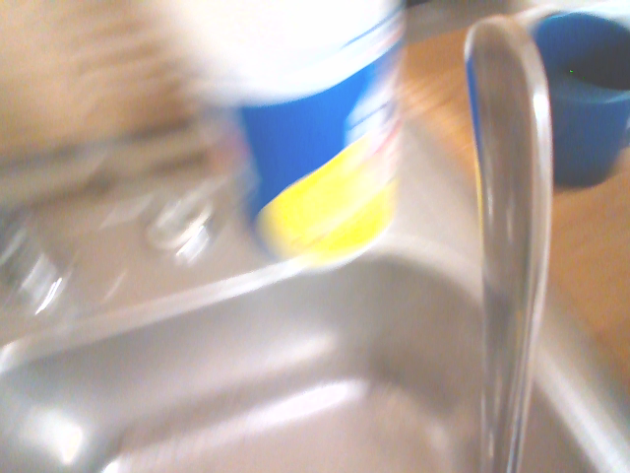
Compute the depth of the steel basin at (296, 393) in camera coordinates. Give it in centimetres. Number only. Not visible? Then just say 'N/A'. 35.5
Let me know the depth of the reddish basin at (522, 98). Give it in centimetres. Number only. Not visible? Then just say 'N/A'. N/A
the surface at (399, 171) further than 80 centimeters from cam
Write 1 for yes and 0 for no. 0
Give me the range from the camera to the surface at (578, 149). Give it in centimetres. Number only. 39.4
